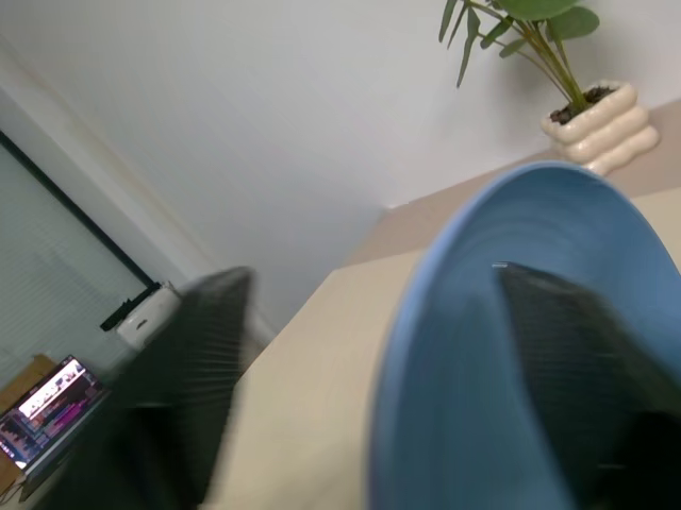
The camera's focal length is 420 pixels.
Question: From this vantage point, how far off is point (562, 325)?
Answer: 0.076 m

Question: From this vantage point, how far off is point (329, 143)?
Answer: 0.880 m

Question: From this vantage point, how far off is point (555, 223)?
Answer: 0.147 m

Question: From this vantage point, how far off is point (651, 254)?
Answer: 0.167 m

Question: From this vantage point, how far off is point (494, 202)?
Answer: 0.120 m

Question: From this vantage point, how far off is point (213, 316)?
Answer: 0.079 m

